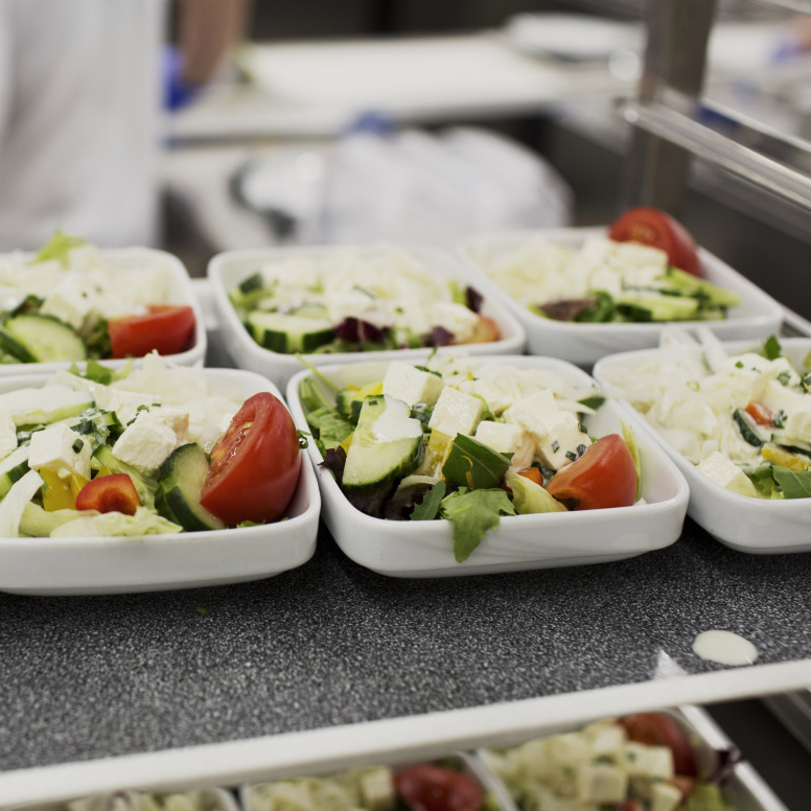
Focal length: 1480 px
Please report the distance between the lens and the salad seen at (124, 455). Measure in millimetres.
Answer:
518 mm
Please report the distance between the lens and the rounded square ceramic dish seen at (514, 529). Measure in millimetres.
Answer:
503 mm
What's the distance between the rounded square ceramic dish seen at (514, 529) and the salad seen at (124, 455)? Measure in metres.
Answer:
0.137 m
